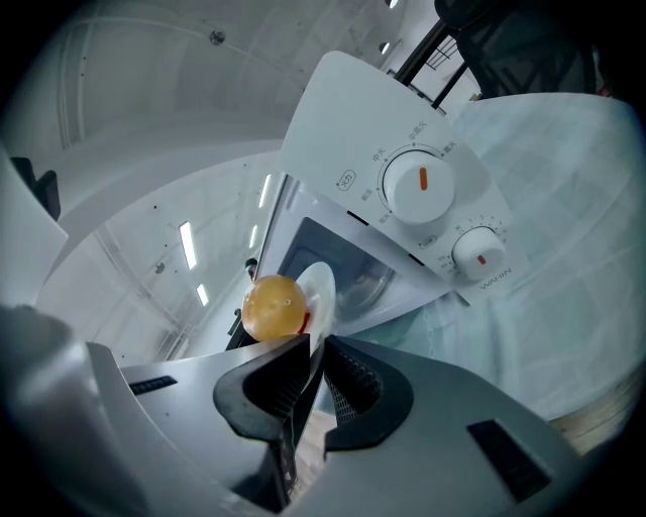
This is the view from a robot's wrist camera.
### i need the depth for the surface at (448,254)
4.2 in

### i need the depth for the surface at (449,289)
6.6 in

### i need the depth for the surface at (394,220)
4.0 in

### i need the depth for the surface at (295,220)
6.3 in

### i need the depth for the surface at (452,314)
6.4 in

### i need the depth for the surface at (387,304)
9.5 in

